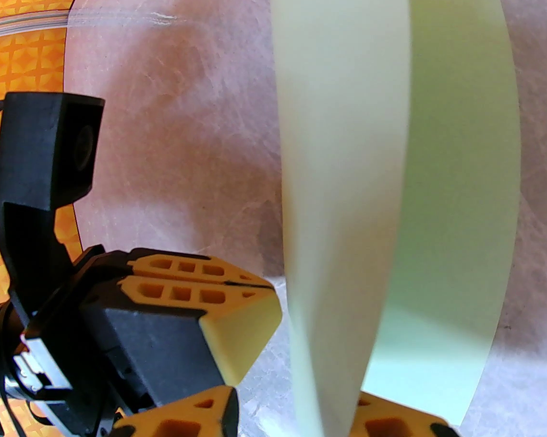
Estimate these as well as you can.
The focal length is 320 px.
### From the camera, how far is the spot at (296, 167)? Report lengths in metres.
0.137

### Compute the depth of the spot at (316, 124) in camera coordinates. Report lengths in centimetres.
12.6

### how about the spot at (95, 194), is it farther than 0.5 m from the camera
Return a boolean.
False

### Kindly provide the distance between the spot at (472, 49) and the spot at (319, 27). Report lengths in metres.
0.062

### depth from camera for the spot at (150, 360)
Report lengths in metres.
0.100

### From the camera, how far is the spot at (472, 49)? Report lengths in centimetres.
7.6

